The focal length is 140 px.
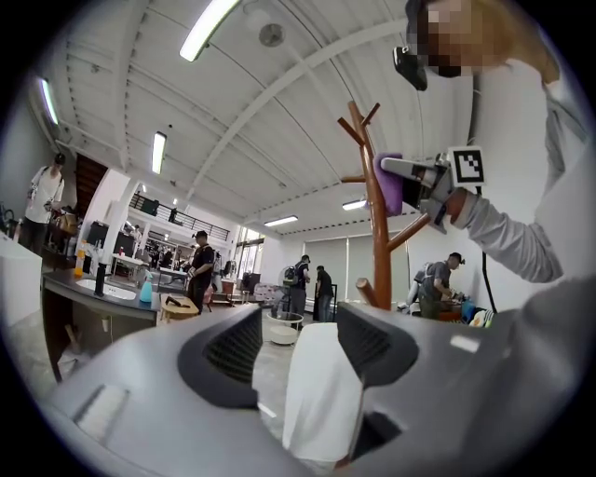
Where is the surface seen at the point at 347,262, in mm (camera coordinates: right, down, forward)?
(1387, 754, 3980)

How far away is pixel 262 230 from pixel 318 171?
2959 mm

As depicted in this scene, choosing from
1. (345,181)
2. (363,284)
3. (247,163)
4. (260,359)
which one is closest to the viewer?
(363,284)

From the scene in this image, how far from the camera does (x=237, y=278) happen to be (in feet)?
15.52

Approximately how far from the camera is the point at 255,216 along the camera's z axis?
3.90m

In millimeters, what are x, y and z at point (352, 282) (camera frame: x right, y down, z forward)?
(1471, 1313, 3750)

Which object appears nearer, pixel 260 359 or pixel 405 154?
pixel 260 359

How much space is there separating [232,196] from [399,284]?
15.450 ft

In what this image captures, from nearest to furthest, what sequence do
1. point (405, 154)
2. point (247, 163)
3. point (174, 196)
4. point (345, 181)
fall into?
point (345, 181)
point (405, 154)
point (247, 163)
point (174, 196)

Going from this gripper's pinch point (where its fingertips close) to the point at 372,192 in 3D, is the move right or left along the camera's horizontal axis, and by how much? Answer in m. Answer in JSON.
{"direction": "right", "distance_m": 0.143}

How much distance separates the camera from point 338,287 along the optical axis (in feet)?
12.97

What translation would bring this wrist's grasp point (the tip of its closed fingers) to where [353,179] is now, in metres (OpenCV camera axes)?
(0.128, -0.202, 0.224)

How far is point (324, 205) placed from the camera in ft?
10.54

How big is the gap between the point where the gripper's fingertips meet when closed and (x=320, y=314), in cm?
338.7

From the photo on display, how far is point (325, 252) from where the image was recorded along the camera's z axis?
14.637ft

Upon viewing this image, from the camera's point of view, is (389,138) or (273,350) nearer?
(389,138)

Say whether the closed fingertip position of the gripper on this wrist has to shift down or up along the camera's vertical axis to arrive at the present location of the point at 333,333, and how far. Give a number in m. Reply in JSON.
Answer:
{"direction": "down", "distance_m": 0.136}

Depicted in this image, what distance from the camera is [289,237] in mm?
5145

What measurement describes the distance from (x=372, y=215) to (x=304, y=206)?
10.316ft

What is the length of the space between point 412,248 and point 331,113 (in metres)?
3.44

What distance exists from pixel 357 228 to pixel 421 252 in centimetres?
183.7

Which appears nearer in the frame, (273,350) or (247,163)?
(273,350)

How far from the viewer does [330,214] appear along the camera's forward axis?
364.0 cm

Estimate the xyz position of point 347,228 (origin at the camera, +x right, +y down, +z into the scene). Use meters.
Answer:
(1.410, -0.242, 4.075)

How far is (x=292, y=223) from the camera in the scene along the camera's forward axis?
4.33m

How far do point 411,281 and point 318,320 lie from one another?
2.50 metres

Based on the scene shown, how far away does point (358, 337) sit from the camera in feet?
0.23
